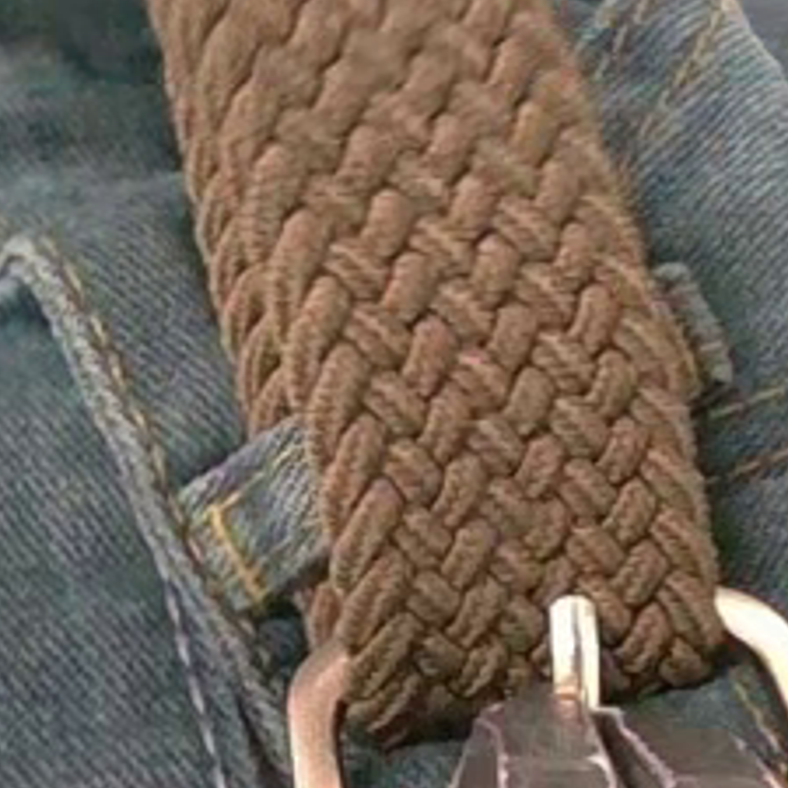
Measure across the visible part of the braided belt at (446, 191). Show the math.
Actual size ≈ 3.4 cm
Opposite edges: (205, 265), (603, 144)
Size in pixels = √((603 − 205)² + (265 − 144)²) = 416 px
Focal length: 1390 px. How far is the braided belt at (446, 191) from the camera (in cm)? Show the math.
Depth = focal length × actual size / size in pixels = 1390 × 3.4 / 416 = 11.4 cm
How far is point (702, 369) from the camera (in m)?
0.123
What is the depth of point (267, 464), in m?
0.112
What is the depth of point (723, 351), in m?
0.124
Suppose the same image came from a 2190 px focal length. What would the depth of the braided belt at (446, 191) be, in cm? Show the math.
Depth = focal length × actual size / size in pixels = 2190 × 3.4 / 416 = 17.9 cm
